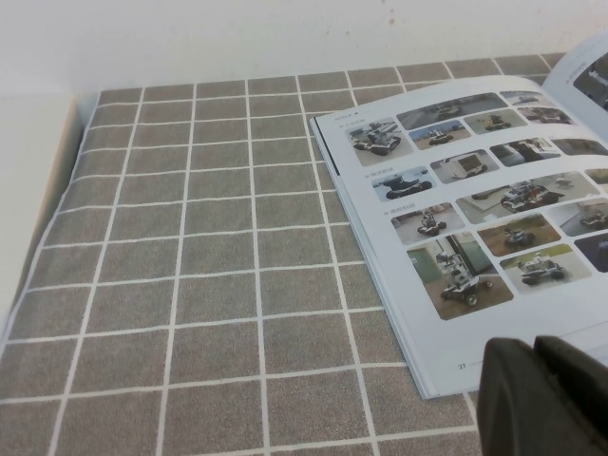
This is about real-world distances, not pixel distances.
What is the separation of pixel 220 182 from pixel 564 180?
25.0 cm

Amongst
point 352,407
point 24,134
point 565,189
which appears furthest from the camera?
point 24,134

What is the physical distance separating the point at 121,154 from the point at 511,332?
0.344m

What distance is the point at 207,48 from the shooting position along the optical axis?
1.848 feet

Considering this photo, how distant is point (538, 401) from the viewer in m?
0.085

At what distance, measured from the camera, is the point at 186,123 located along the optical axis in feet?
1.730

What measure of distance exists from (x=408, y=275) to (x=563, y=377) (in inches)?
10.32

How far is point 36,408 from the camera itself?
0.992 ft

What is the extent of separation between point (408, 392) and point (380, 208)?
14.7 centimetres

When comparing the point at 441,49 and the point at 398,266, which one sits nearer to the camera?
the point at 398,266

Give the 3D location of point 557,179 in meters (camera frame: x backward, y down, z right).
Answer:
(-0.397, -0.039, 0.176)

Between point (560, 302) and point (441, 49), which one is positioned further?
point (441, 49)

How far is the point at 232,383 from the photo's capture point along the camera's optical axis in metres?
0.309

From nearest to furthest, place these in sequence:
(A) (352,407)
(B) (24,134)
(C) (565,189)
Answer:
(A) (352,407) → (C) (565,189) → (B) (24,134)

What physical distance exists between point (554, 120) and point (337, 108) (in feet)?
0.608

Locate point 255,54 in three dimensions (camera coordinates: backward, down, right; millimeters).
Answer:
(-573, -180, -46)

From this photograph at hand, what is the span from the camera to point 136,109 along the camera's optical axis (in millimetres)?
550

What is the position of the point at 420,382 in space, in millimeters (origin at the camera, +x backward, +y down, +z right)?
(-302, 77, 62)

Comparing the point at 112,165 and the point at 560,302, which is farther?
the point at 112,165

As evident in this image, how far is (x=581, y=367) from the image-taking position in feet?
0.315

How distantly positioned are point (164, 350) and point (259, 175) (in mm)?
179

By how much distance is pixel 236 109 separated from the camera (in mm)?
543

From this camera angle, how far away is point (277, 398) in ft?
0.986
